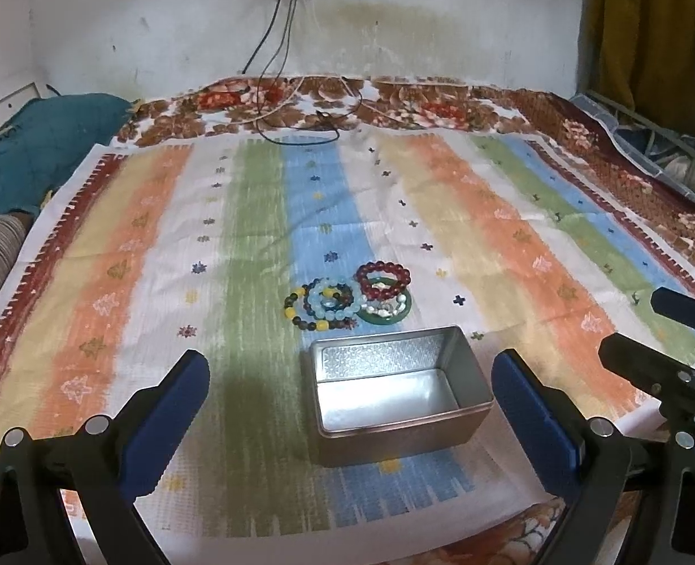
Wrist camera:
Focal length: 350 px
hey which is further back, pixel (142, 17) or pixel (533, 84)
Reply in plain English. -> The more distant is pixel (533, 84).
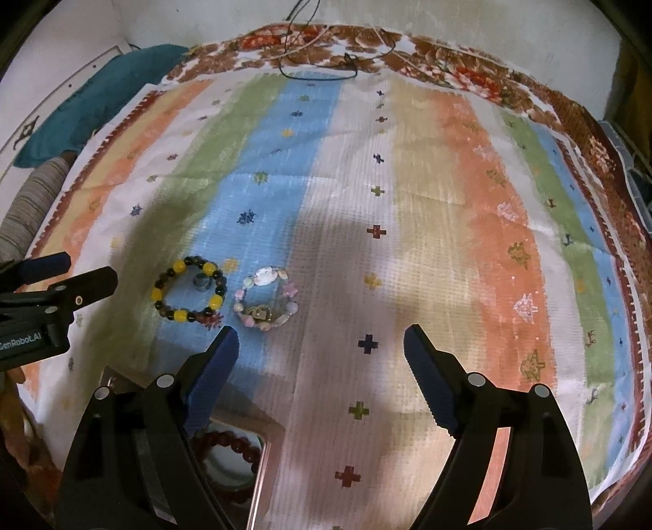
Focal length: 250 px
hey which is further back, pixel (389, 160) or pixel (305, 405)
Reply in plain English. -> The more distant is pixel (389, 160).
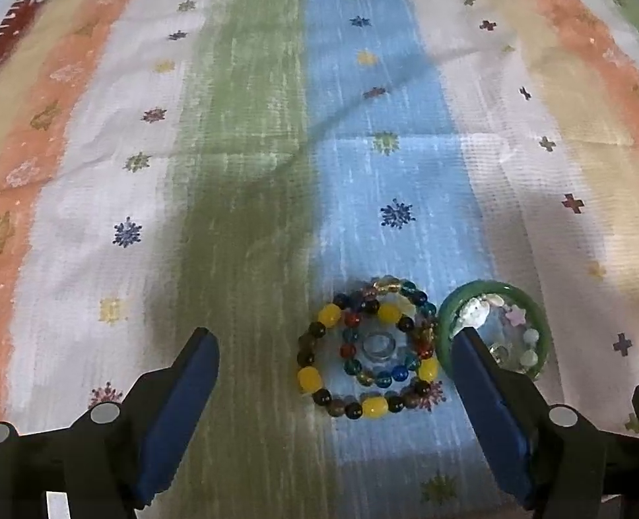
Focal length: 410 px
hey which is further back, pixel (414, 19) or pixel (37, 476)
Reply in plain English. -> The more distant is pixel (414, 19).
